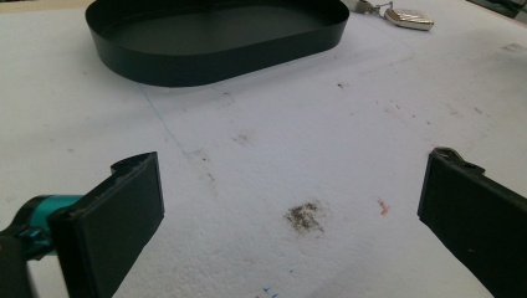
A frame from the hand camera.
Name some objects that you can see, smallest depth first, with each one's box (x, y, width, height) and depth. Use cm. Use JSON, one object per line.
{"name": "black oval tray", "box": [86, 0, 263, 87], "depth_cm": 27.8}
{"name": "silver metal keychain", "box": [348, 0, 86, 31], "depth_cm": 39.8}

